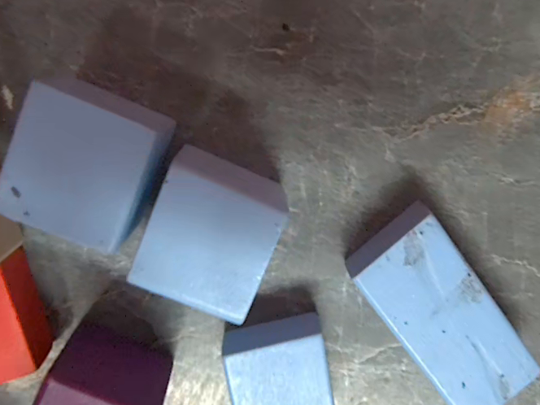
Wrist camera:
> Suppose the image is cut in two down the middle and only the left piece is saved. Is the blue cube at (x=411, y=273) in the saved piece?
no
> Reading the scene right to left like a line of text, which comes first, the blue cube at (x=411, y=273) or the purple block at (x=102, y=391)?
the blue cube
